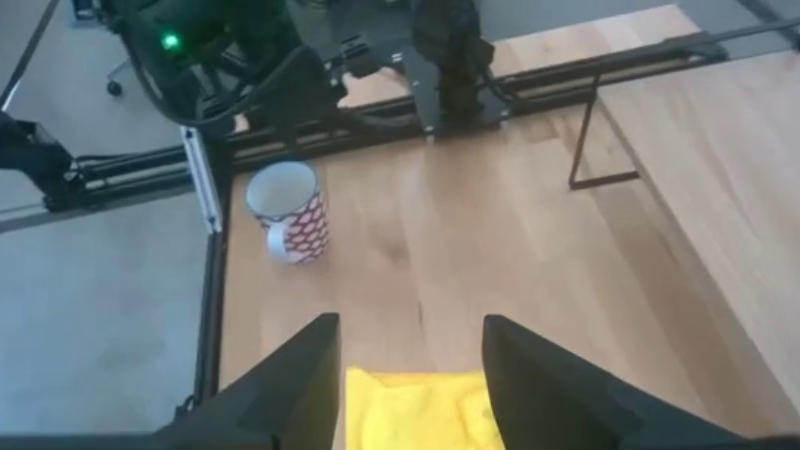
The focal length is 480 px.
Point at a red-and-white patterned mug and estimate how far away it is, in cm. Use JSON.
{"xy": [283, 189], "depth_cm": 53.6}
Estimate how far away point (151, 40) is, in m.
0.35
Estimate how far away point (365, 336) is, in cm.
54.0
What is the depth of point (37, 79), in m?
2.72
